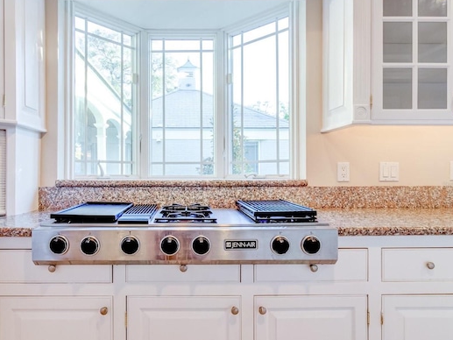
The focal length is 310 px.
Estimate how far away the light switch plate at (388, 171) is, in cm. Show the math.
Edges: (379, 171), (399, 171)
True size ~ 11.5 cm
Size in the image = 399 - 379 = 20 px
Depth = focal length * true size / size in the image = 310 * 11.5 / 20 = 178.2 cm
